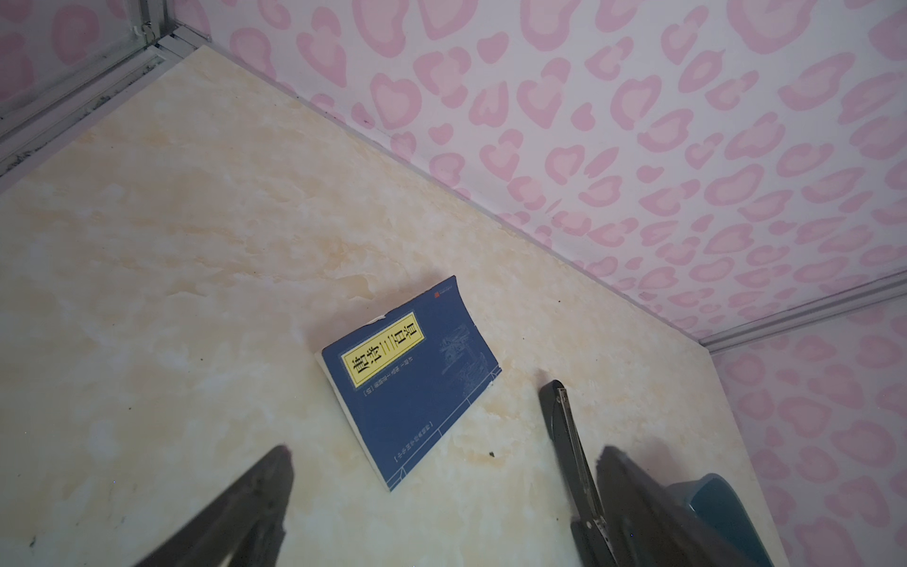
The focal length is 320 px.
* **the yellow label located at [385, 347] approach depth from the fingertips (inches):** 7.6
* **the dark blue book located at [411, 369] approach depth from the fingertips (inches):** 7.5
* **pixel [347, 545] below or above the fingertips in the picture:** below
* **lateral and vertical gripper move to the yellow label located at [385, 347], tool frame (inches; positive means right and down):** [-2.0, 4.1]
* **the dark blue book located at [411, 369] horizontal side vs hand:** left
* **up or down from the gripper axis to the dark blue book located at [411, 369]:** down
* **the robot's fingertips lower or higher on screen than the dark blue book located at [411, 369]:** lower
